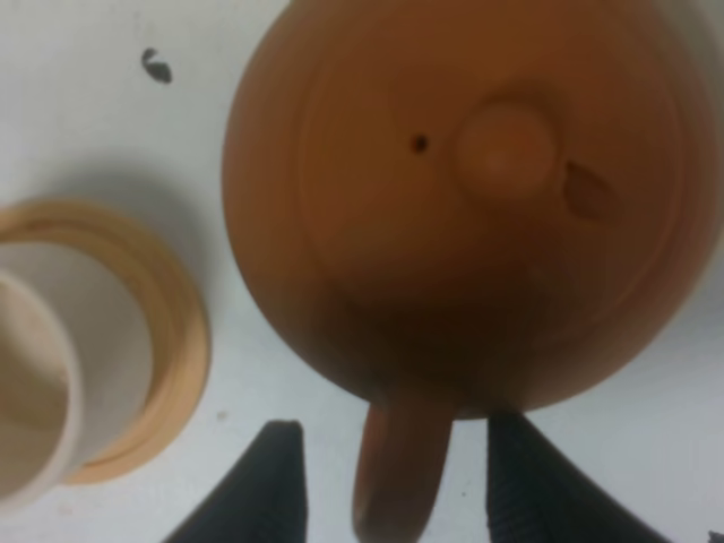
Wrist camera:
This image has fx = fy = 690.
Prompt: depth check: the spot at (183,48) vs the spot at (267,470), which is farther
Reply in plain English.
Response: The spot at (183,48) is the more distant one.

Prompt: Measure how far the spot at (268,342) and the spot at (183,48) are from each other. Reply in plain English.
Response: Just about 7.5 centimetres.

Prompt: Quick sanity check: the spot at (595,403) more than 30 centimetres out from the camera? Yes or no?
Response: no

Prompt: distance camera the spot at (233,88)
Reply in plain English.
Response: 16.6 centimetres from the camera.

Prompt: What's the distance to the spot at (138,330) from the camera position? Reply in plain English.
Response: Maybe 16.0 centimetres.

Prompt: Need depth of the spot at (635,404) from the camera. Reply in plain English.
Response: Close to 17.1 centimetres.

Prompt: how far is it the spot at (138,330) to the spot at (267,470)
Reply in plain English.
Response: Approximately 7.5 centimetres.

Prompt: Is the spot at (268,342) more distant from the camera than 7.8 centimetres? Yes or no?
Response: yes

